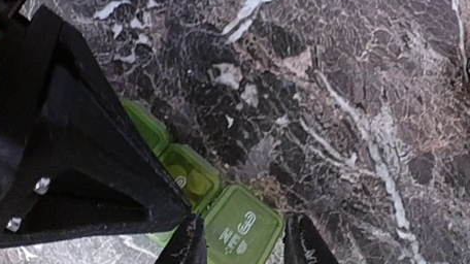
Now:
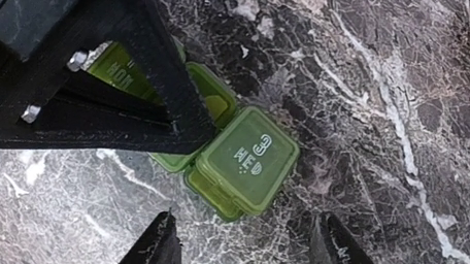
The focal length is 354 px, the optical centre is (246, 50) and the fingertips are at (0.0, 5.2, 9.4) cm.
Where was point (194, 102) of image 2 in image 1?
[163, 194]
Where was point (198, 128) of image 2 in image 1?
[172, 212]
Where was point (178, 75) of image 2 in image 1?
[141, 179]
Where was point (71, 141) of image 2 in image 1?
[56, 237]
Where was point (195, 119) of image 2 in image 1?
[167, 205]
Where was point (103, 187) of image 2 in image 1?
[105, 252]
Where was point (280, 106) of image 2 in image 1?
[267, 173]
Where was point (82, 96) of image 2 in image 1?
[64, 191]
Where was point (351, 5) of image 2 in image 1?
[338, 64]
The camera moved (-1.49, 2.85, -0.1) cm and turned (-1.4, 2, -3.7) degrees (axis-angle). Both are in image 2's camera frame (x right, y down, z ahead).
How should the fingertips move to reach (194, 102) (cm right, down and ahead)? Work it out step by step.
Same point in image 1: (163, 194)
Lens distortion: too large to triangulate
Estimated depth ≈ 10.9 cm
Right of the camera = (x - centre x) × depth / focal length = (194 - 246) × 10.9 / 354 = -1.6 cm
Down from the camera = (y - centre y) × depth / focal length = (102 - 50) × 10.9 / 354 = 1.6 cm
Offset = (right, down, depth) - fingertips = (-1.6, 1.6, 10.9) - (0.0, 5.2, 9.4) = (-1.6, -3.6, 1.5) cm
Between the fingers? no
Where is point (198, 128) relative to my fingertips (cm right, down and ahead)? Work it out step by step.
Same point in image 1: (172, 212)
Lens distortion: too large to triangulate
Estimated depth ≈ 11.7 cm
Right of the camera = (x - centre x) × depth / focal length = (198 - 246) × 11.7 / 354 = -1.6 cm
Down from the camera = (y - centre y) × depth / focal length = (128 - 50) × 11.7 / 354 = 2.6 cm
Offset = (right, down, depth) - fingertips = (-1.6, 2.6, 11.7) - (0.0, 5.2, 9.4) = (-1.6, -2.6, 2.3) cm
Between the fingers? no
